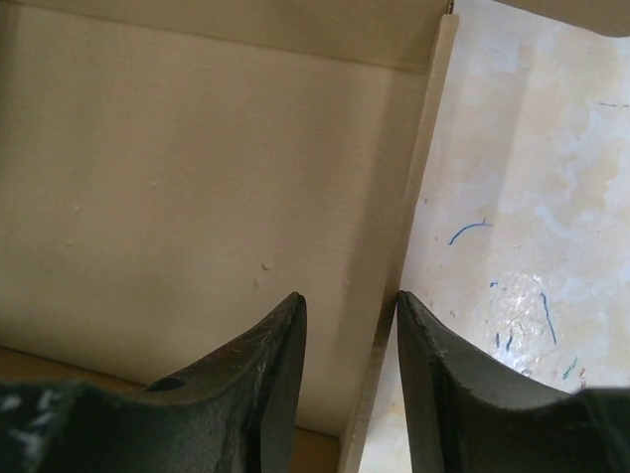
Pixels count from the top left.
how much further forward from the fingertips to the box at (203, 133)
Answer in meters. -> It's 0.097 m.
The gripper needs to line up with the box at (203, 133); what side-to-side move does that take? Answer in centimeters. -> That's 7.5 cm to the left.
